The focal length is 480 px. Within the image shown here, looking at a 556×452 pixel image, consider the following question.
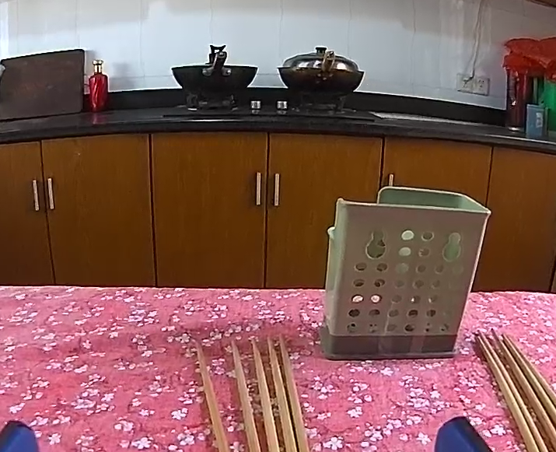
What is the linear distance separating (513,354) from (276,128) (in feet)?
3.950

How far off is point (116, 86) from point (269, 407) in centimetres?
193.2

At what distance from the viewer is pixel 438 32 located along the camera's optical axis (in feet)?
6.582

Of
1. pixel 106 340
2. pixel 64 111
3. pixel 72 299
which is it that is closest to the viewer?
pixel 106 340

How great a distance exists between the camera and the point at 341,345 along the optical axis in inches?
16.21

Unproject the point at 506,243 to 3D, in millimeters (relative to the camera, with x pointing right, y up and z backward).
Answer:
(875, -41, -1686)

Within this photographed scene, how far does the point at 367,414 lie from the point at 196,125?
50.79 inches

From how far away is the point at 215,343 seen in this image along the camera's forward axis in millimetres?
425

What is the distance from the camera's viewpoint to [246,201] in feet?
5.167

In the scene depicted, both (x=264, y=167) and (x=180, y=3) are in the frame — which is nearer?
(x=264, y=167)

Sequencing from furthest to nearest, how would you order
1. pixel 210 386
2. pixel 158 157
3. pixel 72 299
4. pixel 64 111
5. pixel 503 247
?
pixel 64 111 → pixel 503 247 → pixel 158 157 → pixel 72 299 → pixel 210 386

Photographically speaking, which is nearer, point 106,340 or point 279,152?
point 106,340

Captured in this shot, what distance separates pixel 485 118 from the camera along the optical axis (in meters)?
2.109

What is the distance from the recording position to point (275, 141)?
1.529 metres

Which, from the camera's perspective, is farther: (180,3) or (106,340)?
(180,3)

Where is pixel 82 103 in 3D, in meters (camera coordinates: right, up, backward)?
(-0.828, 0.555, -1.910)

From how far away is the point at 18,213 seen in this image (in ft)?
4.969

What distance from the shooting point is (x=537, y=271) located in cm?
172.8

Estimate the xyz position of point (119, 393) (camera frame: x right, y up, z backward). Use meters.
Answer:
(-0.123, -0.128, -0.341)

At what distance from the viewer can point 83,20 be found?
74.19 inches

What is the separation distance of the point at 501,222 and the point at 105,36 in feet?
5.888

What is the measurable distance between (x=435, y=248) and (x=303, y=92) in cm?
143.9

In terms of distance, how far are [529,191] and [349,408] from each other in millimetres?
1599
